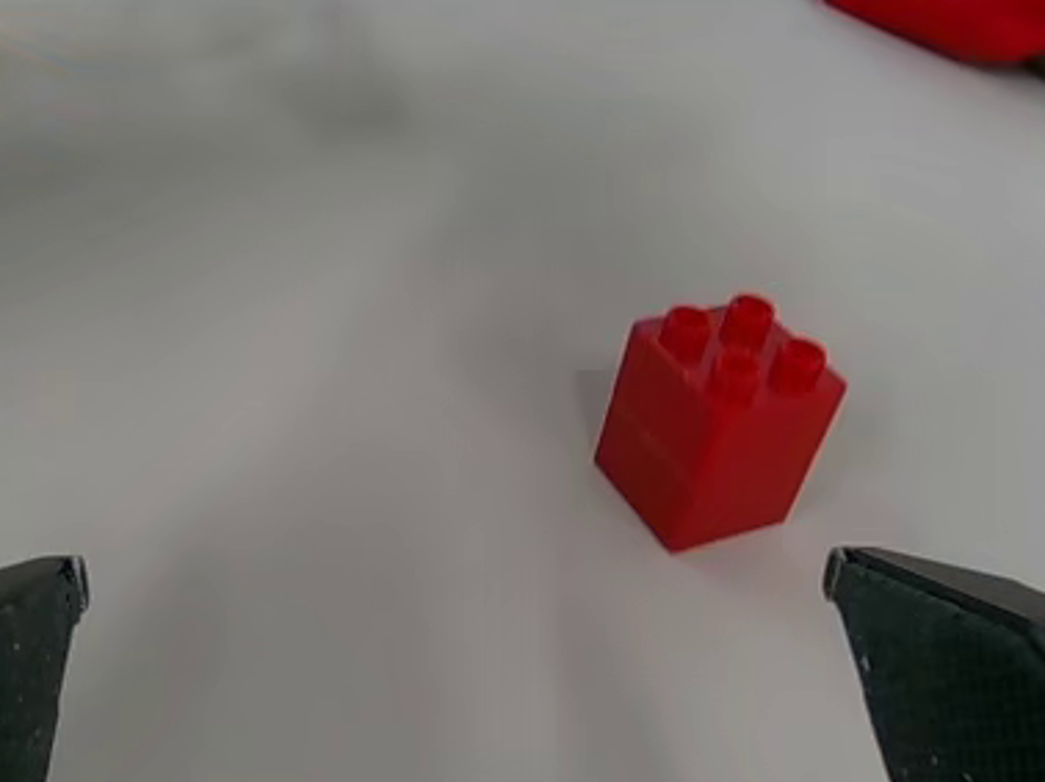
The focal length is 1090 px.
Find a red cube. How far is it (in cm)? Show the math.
Position in the image: (725, 399)
Opposite edges: (658, 533), (765, 303)
Size in the image = √((765 - 658)² + (533 - 303)²) = 254 px
Physical size ≈ 5.0 cm
Distance = focal length × physical size / size in the image = 1090 × 5.0 / 254 = 21.5 cm
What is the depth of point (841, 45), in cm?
47.1
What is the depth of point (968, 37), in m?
0.458
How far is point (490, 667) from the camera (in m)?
0.196
